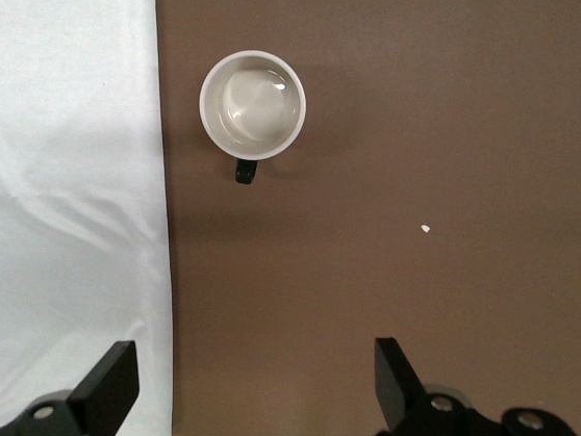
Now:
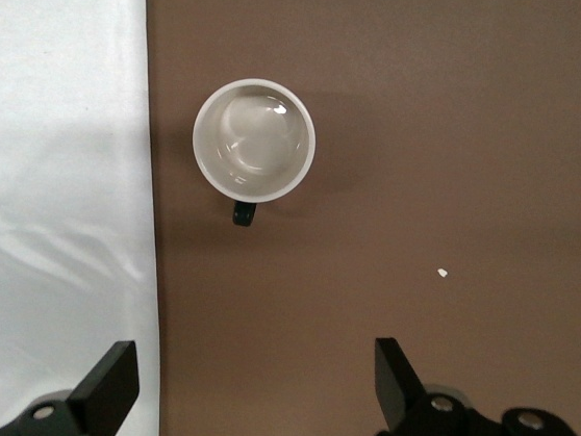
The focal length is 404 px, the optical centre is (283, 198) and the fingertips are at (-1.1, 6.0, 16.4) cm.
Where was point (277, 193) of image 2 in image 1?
[274, 150]
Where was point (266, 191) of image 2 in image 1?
[265, 150]
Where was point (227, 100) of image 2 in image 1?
[229, 72]
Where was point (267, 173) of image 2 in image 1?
[265, 138]
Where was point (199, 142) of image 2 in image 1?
[205, 109]
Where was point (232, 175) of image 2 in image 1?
[235, 138]
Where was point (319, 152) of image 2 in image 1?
[310, 116]
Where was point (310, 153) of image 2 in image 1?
[302, 116]
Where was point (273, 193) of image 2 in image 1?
[270, 150]
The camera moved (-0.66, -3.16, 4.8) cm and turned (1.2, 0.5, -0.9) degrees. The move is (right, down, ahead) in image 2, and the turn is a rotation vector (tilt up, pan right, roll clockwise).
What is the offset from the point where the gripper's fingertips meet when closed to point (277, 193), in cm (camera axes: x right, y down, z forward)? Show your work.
Same point in image 1: (274, 150)
Lens distortion: small
Corrected for the turn = (274, 150) rotated by (-1.2, -0.5, 0.9) degrees = (271, 158)
Disparity in y = 158 - 193 = -35 px
Pixels from centre = 158 - 198 = -40 px
Depth = (focal length * move down - pixels from centre * move ahead) / disparity = (404 * (-3.16) - (-40) * 4.8) / (-35) = (-1276.64 - (-192)) / (-35) = -1084.64 / (-35) = 31.0 cm
Right of the camera = (x - centre x) * depth / focal length = (277 - 283) * 31.0 / 404 = -0.5 cm
Down from the camera = (y - centre y) * depth / focal length = (193 - 198) * 31.0 / 404 = -0.4 cm
Offset = (right, down, depth) - fingertips = (-0.5, -0.4, 31.0) - (-1.1, 6.0, 16.4) = (0.6, -6.4, 14.6) cm
Between the fingers? no
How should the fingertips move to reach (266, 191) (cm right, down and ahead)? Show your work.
Same point in image 1: (265, 150)
Lens distortion: small
Corrected for the turn = (265, 150) rotated by (-1.2, -0.5, 0.9) degrees = (262, 158)
Disparity in y = 158 - 191 = -33 px
Pixels from centre = 158 - 198 = -40 px
Depth = (focal length * move down - pixels from centre * move ahead) / disparity = (404 * (-3.16) - (-40) * 4.8) / (-33) = (-1276.64 - (-192)) / (-33) = -1084.64 / (-33) = 32.9 cm
Right of the camera = (x - centre x) * depth / focal length = (266 - 283) * 32.9 / 404 = -1.4 cm
Down from the camera = (y - centre y) * depth / focal length = (191 - 198) * 32.9 / 404 = -0.6 cm
Offset = (right, down, depth) - fingertips = (-1.4, -0.6, 32.9) - (-1.1, 6.0, 16.4) = (-0.3, -6.6, 16.5) cm
Between the fingers? no
